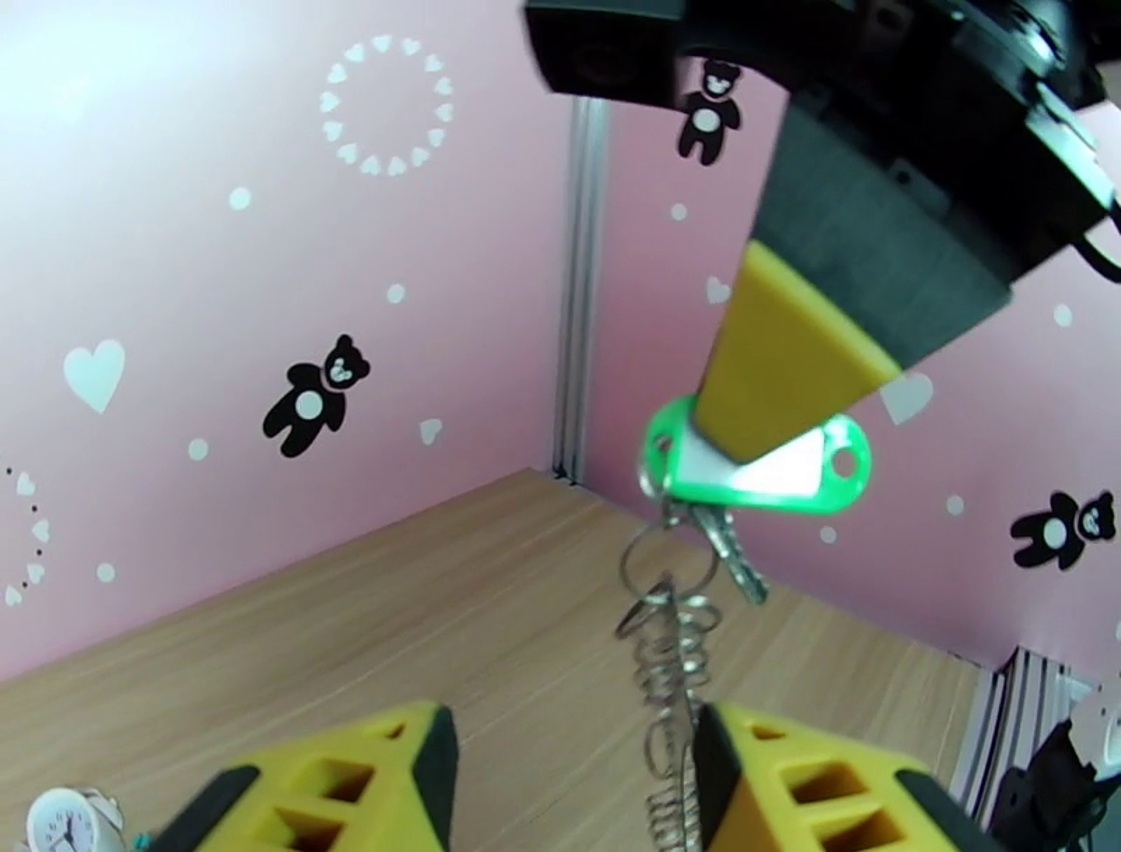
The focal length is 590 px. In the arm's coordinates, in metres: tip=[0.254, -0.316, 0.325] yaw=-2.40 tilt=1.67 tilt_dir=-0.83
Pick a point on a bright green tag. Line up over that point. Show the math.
Bright green tag: pixel (764, 465)
Spot straight below the gripper: below the picture
Gap right in the picture ≈ 0.034 m
Gap up in the picture ≈ 0.039 m
Picture right, in the arm's axes = (cos(yaw), sin(yaw)) = (cos(-2.40), sin(-2.40)) = (-0.737, -0.675)
Picture up, in the arm's axes = (-sin(yaw), cos(yaw)) = (0.675, -0.737)
Move = gap right × picture right + gap up × picture up = 0.034 × (-0.737, -0.675) + 0.039 × (0.675, -0.737) = (0.001, -0.052) m
New position = tip + move = (0.254, -0.316) + (0.001, -0.052) = (0.255, -0.368) m
Length of the move = √(0.001² + (-0.052)²) = 0.052 m
Lined up before the move (within 0.02 m)? 0.052 ≥ 0.02, so no
